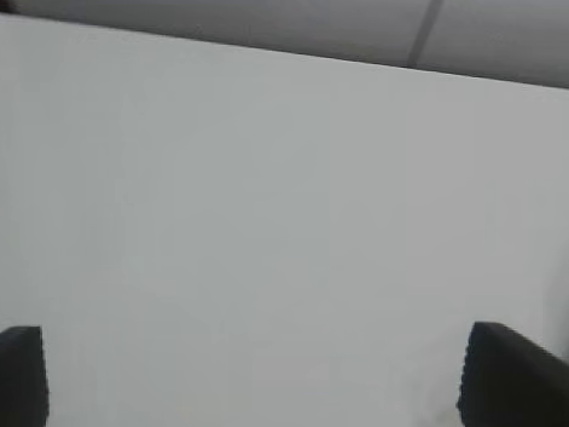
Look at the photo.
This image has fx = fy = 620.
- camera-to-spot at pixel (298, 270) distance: 18.1 in
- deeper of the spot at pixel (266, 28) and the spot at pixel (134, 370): the spot at pixel (266, 28)
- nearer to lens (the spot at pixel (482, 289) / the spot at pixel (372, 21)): the spot at pixel (482, 289)
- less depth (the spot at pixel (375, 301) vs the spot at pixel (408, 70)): the spot at pixel (375, 301)
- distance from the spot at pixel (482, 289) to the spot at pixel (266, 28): 13.3 in
